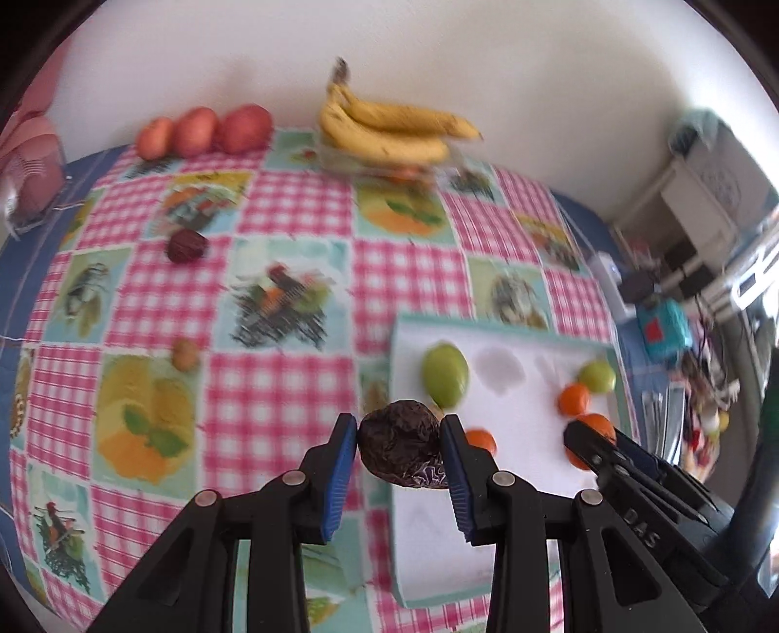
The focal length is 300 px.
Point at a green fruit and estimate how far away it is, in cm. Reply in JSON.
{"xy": [444, 375], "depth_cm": 22.4}
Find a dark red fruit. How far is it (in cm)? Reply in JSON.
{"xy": [187, 246], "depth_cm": 21.5}
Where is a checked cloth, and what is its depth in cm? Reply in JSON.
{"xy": [291, 205], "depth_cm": 29.0}
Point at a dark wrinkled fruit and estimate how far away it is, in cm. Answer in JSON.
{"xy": [401, 447], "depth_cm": 10.7}
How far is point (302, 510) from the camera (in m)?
0.065
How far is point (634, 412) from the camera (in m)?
0.320
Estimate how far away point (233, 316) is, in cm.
23.1
